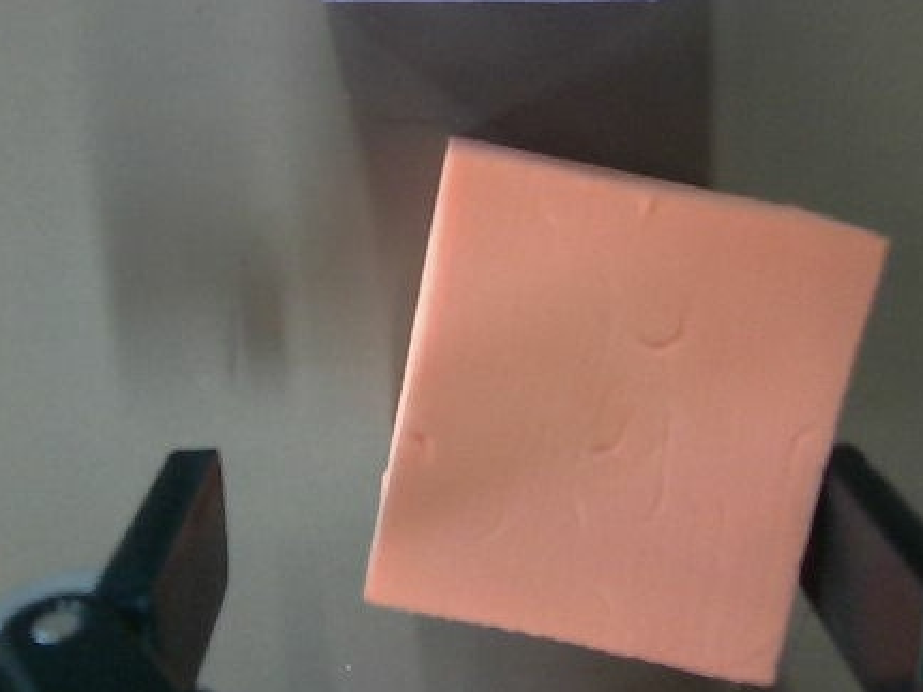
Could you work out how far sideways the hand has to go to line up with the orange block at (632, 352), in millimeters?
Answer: Right 15 millimeters
